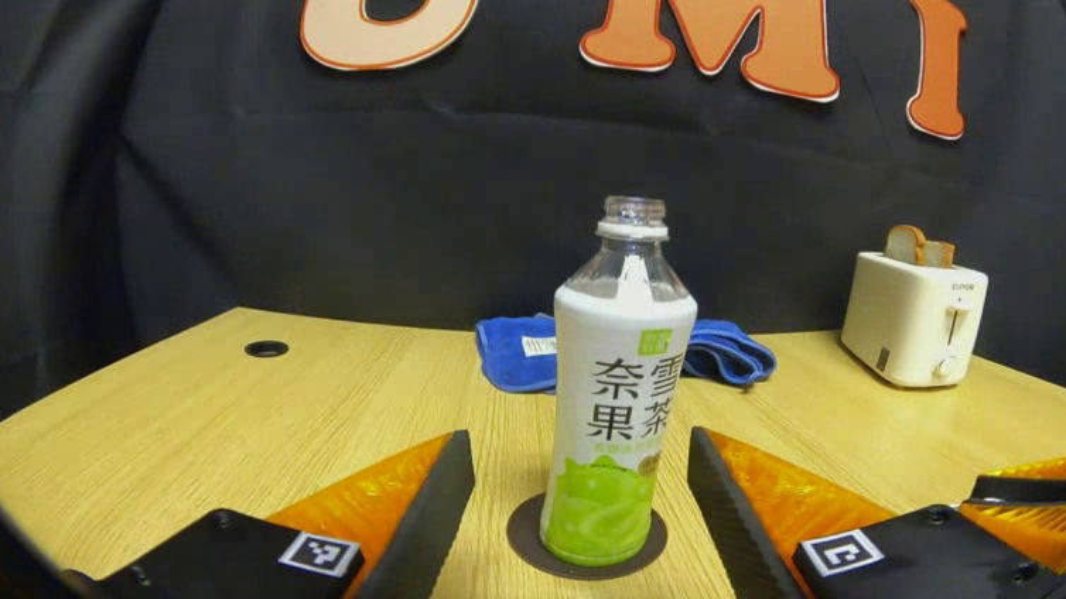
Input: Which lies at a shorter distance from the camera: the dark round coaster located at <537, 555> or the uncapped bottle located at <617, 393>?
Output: uncapped bottle
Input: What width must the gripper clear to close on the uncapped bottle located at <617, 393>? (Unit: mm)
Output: 51
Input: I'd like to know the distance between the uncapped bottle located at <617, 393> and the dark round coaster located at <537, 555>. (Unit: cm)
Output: 14.5
